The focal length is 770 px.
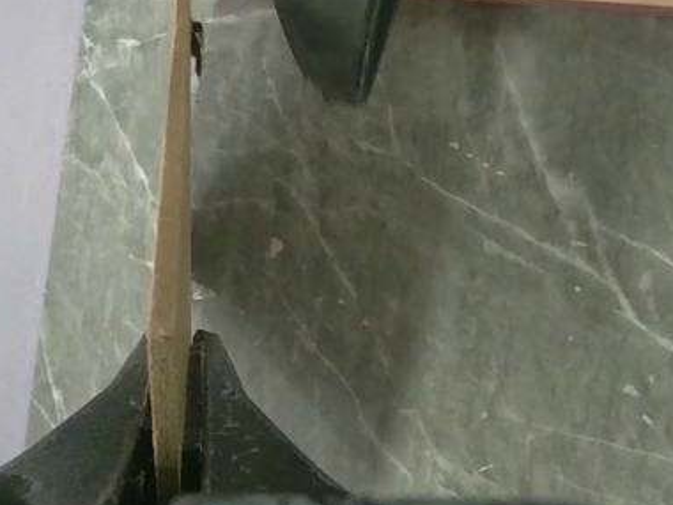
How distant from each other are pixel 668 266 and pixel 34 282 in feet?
1.70

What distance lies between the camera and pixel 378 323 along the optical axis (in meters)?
0.44

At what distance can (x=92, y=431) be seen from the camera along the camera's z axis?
0.294ft

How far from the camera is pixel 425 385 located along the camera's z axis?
1.365 ft

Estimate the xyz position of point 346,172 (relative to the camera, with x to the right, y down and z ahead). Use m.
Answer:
(0.004, -0.046, 0.452)

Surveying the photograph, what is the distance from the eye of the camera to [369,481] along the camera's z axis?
1.437 feet

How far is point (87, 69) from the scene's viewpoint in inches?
24.64

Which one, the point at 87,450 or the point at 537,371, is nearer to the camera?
the point at 87,450

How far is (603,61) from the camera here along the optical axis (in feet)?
1.19

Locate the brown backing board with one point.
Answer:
[174, 176]

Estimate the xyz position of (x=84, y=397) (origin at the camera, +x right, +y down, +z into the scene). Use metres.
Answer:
(-0.212, 0.123, 0.621)

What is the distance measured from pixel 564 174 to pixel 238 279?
223 millimetres

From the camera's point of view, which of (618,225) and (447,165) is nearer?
(618,225)

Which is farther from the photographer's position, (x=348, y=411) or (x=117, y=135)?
(x=117, y=135)

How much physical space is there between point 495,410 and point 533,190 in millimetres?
109

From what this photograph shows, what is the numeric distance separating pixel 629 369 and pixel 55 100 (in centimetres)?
49.9

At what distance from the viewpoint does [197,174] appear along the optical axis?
1.752 feet

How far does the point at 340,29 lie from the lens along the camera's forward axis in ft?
0.46
